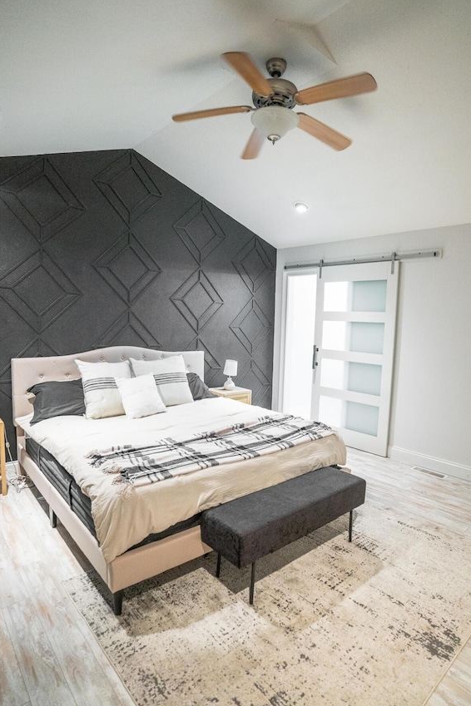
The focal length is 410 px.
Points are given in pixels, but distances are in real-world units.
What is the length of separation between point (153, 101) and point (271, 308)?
124 inches

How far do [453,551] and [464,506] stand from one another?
76 centimetres

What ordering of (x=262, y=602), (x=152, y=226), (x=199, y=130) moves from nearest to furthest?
1. (x=262, y=602)
2. (x=199, y=130)
3. (x=152, y=226)

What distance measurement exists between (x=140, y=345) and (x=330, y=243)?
2.51m

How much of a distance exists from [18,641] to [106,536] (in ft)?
1.79

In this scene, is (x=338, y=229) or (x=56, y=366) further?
(x=338, y=229)

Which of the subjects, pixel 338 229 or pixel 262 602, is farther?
pixel 338 229

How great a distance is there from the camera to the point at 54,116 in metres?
2.71

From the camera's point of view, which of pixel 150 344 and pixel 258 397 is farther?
pixel 258 397

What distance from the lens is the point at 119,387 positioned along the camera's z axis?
3490mm

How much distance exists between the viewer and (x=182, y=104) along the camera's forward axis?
9.80ft

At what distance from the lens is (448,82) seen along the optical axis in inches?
93.7

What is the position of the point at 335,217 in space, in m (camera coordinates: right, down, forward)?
(1.06, -1.43, 4.30)

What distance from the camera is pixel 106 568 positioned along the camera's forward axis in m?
1.95

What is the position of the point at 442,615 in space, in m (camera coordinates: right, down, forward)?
(1.04, 1.33, 2.05)

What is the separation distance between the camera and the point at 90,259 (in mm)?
3913

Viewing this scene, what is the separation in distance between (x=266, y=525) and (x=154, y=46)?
2.53m

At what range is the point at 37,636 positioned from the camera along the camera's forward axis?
1.83 metres

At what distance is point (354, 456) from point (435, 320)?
1628 millimetres

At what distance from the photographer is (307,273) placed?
17.0 ft

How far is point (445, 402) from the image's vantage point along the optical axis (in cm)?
388

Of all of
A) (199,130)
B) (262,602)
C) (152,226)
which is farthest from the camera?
(152,226)

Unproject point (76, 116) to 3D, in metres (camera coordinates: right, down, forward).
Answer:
(-1.10, -1.63, 2.83)
